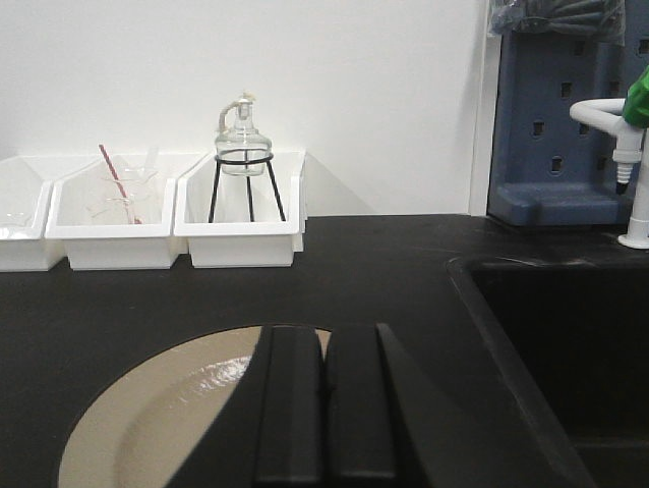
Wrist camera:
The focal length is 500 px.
Where in the image can you see a sunken sink?

x=569, y=347

Can you measure the point at x=300, y=443 to the point at x=411, y=53? Answer in a sentence.

The point at x=300, y=443 and the point at x=411, y=53 sit about 762mm from each other.

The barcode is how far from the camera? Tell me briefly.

I can't tell, because I don't see any barcode.

